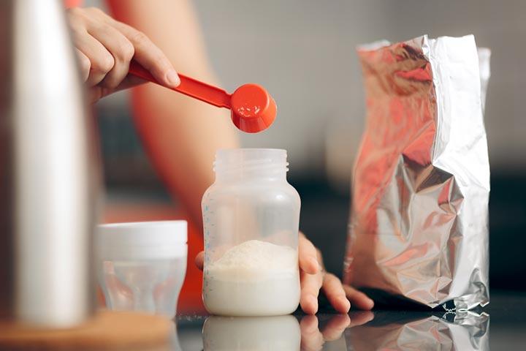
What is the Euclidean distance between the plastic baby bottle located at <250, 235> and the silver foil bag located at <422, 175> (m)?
Roughly 0.139 metres.
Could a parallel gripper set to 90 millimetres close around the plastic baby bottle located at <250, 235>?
Yes.
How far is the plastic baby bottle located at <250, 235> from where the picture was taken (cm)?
Roughly 84.8 centimetres.
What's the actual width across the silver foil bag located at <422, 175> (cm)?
Roughly 10.1 centimetres.
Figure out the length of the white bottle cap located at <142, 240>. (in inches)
Roughly 2.4 inches.
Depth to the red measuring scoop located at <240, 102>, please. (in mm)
Roughly 830 millimetres.
